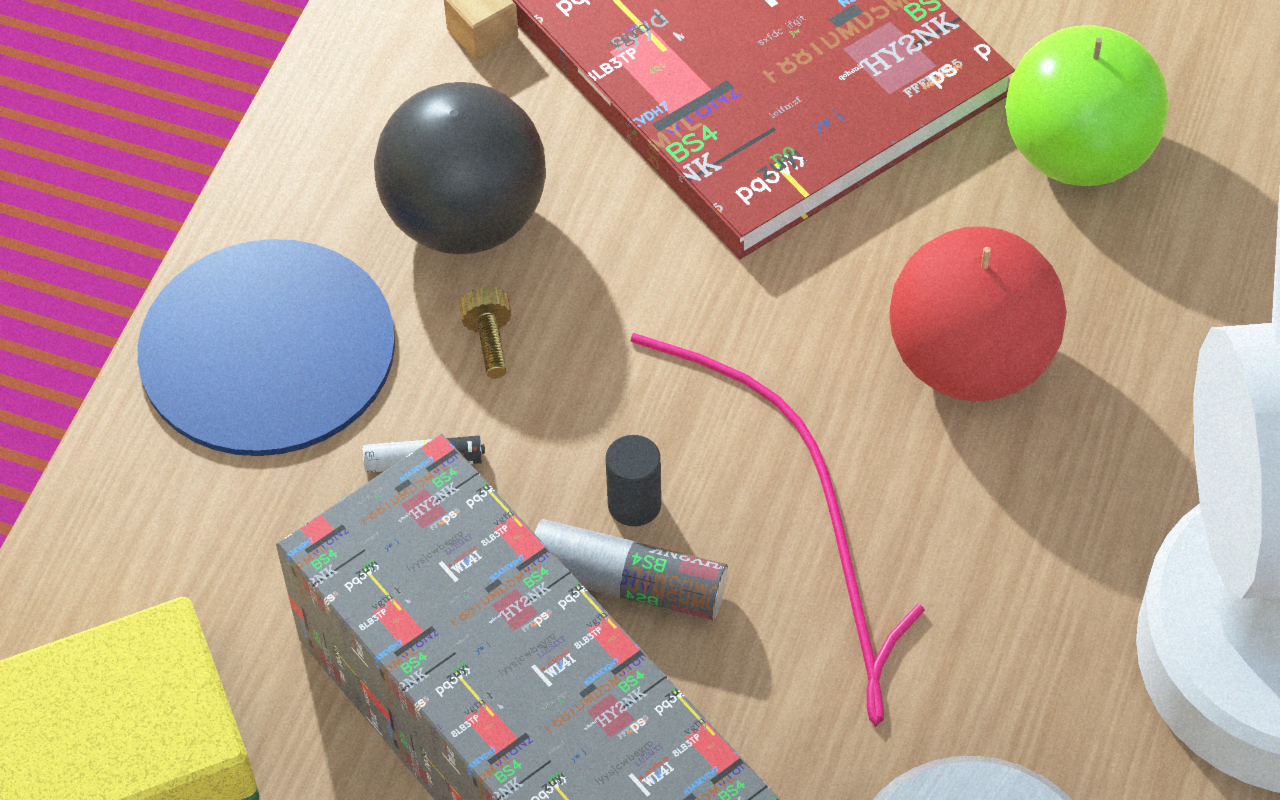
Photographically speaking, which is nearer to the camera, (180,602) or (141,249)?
(180,602)

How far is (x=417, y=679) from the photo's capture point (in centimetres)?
92.2

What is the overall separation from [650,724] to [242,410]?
0.237 m

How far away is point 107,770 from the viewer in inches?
37.14

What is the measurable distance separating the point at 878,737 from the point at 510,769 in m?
0.150

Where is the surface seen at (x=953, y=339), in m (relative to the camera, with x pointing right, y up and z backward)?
(0.114, 0.022, -1.019)

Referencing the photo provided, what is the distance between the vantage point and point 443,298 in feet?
3.586

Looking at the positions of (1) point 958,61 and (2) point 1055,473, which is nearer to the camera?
(2) point 1055,473

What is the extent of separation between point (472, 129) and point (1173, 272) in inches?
11.00

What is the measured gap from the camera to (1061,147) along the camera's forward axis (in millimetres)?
1082

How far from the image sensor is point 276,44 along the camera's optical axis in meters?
1.962

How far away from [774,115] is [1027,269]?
14.6 centimetres

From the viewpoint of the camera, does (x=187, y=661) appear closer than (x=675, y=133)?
Yes

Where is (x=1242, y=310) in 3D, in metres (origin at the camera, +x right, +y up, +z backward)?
(0.233, 0.035, -1.084)

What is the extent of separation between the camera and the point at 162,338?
1.080 meters

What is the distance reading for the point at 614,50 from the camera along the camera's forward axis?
1142mm

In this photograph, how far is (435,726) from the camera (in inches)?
35.94
